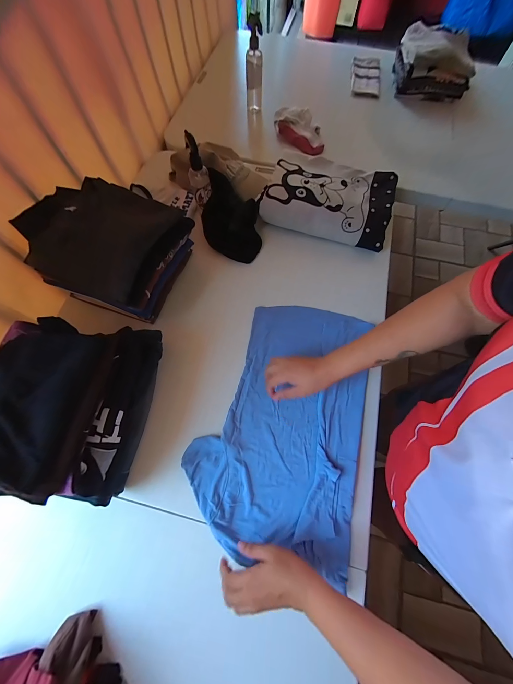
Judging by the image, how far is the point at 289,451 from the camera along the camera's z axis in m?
0.486

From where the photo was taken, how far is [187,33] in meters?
0.871

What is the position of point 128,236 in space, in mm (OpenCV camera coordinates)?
(-240, -197, 466)

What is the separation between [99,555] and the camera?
54.0 centimetres

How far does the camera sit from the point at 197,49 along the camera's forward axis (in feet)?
3.059

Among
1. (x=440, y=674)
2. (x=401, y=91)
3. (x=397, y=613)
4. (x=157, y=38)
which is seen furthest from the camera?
(x=397, y=613)

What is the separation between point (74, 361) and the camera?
38.5 centimetres

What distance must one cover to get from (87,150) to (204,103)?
0.721 m

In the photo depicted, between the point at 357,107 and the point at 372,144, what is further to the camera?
the point at 372,144

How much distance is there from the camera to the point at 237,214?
2.073ft

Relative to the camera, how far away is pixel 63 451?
0.340 meters

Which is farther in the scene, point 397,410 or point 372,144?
point 372,144

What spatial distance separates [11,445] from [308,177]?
0.763 metres

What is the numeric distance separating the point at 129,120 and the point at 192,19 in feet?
1.892

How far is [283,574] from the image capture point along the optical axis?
34.8 cm

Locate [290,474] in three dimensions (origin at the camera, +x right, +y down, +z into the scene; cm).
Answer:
(6.5, 25.1, 47.0)

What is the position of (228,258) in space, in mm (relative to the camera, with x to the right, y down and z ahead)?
(-71, -214, 640)

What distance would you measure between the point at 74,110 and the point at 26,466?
702 millimetres

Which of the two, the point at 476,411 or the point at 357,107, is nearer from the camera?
the point at 476,411

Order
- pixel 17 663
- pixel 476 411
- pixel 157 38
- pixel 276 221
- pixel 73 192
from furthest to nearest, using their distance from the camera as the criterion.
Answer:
pixel 157 38 → pixel 276 221 → pixel 73 192 → pixel 17 663 → pixel 476 411

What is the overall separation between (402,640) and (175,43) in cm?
148.0

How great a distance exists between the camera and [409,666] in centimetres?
25.7

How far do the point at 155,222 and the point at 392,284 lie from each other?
1344 mm
